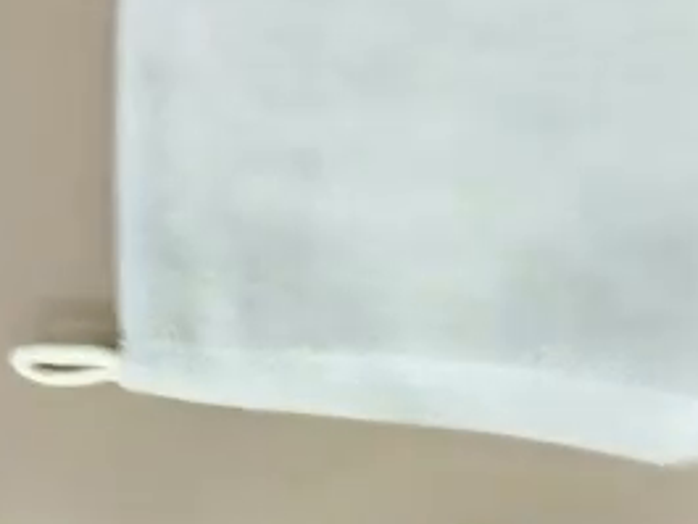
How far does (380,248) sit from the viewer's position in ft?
0.886

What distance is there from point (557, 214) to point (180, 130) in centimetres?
10.7

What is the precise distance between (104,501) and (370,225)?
13.1 centimetres

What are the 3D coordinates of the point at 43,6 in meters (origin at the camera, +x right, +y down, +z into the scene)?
(-0.085, -0.074, 0.256)

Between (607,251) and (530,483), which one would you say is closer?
(607,251)

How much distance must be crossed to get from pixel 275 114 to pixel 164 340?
0.078 metres

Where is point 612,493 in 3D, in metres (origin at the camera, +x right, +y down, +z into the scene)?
(0.084, 0.072, 0.289)

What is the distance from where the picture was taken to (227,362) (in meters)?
0.285

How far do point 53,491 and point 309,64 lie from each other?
16.6 cm

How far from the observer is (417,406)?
28.4 cm

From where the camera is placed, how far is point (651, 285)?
0.266 m

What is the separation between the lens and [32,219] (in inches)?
10.89

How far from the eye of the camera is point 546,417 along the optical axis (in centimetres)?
28.2

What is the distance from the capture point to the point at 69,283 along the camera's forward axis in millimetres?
282

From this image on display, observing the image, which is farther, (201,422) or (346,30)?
(201,422)

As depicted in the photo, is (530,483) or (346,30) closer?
(346,30)

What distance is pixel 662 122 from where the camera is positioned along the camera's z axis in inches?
9.90

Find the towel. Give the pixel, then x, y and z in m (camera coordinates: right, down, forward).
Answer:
[454, 40], at (0.029, -0.059, 0.250)
